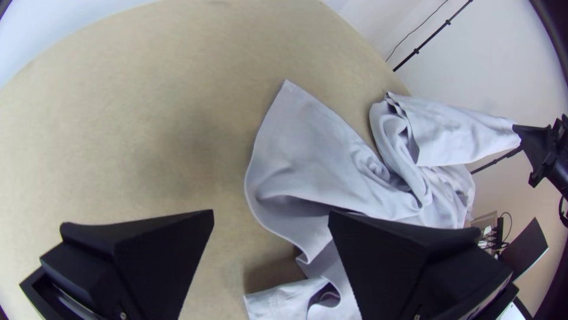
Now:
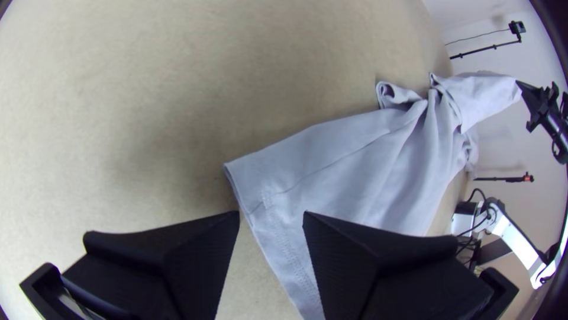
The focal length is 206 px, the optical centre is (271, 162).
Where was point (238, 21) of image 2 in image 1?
out of view
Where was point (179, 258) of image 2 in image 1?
on the gripper
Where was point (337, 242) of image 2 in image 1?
on the gripper
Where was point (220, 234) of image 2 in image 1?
on the gripper
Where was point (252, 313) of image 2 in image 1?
out of view
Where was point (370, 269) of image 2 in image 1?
on the gripper
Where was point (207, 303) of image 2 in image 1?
on the gripper
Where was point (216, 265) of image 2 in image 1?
on the gripper
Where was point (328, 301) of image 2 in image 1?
on the gripper
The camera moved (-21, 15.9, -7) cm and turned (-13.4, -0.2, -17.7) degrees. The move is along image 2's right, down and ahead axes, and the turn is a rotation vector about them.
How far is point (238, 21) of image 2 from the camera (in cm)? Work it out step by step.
In image 1: out of view, so can't triangulate
Depth ≈ 11.8 cm
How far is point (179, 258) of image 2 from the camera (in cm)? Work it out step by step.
In image 1: it moves with the camera, so can't triangulate
Depth ≈ 4.6 cm
